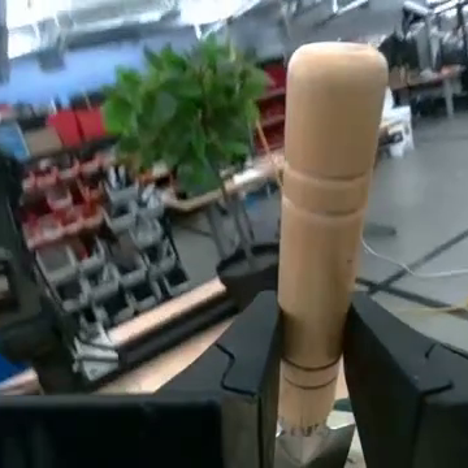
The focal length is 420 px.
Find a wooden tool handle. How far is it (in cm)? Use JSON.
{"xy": [330, 181], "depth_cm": 7.6}
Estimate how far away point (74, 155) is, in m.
2.06
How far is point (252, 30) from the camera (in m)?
5.09
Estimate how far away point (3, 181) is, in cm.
60.0
